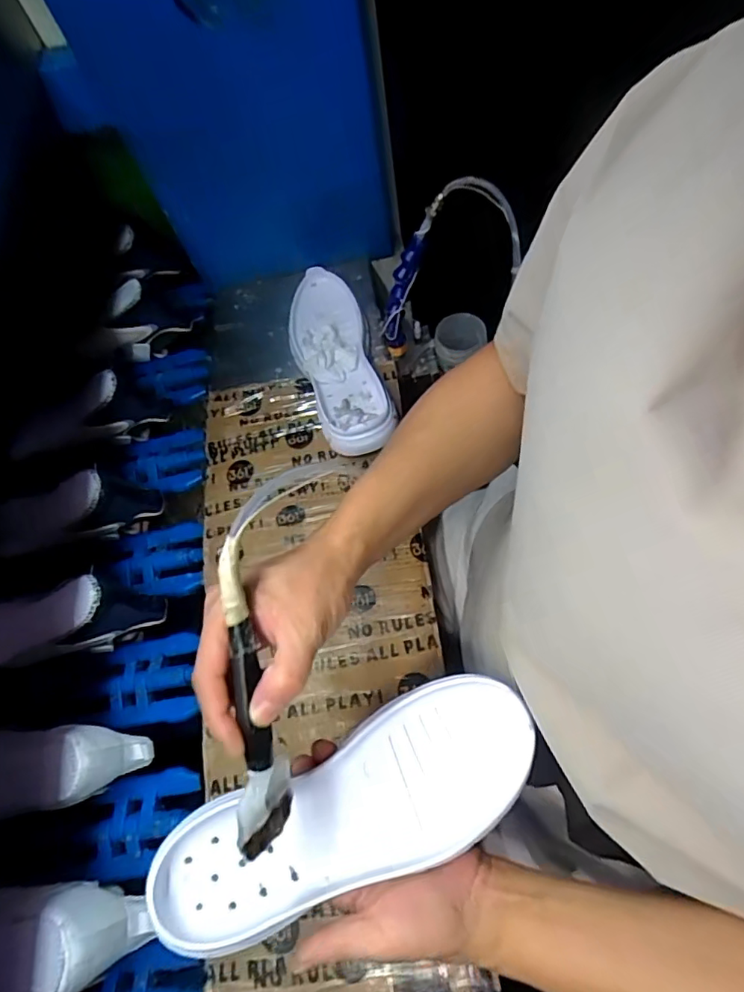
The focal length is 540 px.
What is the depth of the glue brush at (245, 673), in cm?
30.7
